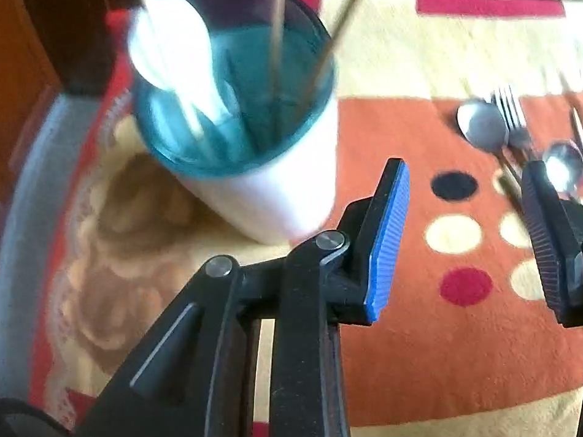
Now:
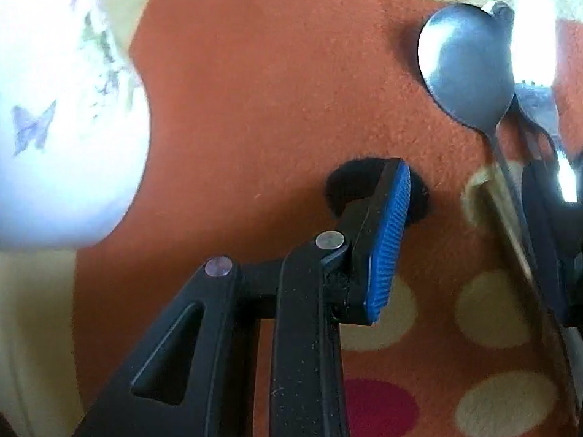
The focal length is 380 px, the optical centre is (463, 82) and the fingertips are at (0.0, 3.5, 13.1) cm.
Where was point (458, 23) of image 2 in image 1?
[475, 107]
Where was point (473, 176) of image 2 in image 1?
[495, 174]
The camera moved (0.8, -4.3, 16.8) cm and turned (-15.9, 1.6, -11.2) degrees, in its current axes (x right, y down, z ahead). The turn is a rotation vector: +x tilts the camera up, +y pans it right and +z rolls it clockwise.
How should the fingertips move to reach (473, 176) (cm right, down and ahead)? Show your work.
Match in image 1: (495, 174)
Lens distortion: small
Without the rotation = (495, 174) rotated by (15.9, -1.6, 11.2) degrees = (476, 71)
Parallax in y = 71 - 176 = -105 px
Pixels from centre = 71 - 82 = -11 px
Depth = (focal length * move down - pixels from centre * move ahead) / parallax = (380 * (-4.3) - (-11) * 16.8) / (-105) = (-1634 - (-184.8)) / (-105) = -1449.2 / (-105) = 13.8 cm
Right of the camera = (x - centre x) * depth / focal length = (473 - 463) * 13.8 / 380 = 0.4 cm
Down from the camera = (y - centre y) * depth / focal length = (176 - 82) * 13.8 / 380 = 3.4 cm
Offset = (right, down, depth) - fingertips = (0.4, 3.4, 13.8) - (0.0, 3.5, 13.1) = (0.4, -0.1, 0.7) cm
Is that point where the fingertips would close? maybe
